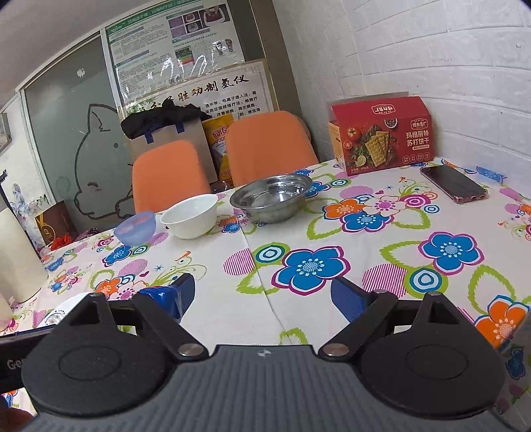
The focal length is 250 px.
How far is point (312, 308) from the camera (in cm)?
22.2
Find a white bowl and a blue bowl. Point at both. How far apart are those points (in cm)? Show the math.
White bowl: pixel (189, 225), depth ≈ 38.7 cm
Blue bowl: pixel (135, 231), depth ≈ 41.8 cm
Difference across the image ≈ 12.0 cm
Depth difference = 41.8 − 38.7 = 3.1 cm
Straight-line distance = √(difference across the image² + depth difference²) = √(12.0² + 3.1²) = 12.4 cm
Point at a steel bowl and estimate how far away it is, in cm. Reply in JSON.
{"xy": [262, 207], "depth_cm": 36.5}
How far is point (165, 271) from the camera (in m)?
0.342
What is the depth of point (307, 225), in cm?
36.4
